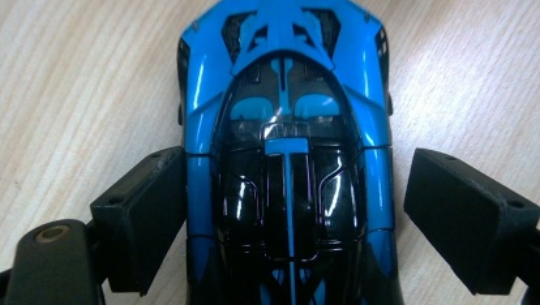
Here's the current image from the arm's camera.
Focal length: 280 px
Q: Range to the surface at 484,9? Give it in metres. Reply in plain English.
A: The surface at 484,9 is at a depth of 0.111 metres.
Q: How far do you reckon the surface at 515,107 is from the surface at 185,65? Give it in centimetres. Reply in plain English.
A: distance from the surface at 515,107 to the surface at 185,65 is roughly 12.2 centimetres
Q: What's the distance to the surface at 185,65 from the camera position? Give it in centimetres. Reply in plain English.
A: Seen from the camera, the surface at 185,65 lies at a depth of 9.1 centimetres.
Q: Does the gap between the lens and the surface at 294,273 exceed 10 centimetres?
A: Nope.
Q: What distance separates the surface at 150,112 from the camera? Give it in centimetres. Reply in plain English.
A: The distance between the lens and the surface at 150,112 is 11.5 centimetres.
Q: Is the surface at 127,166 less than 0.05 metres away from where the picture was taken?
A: Nope.
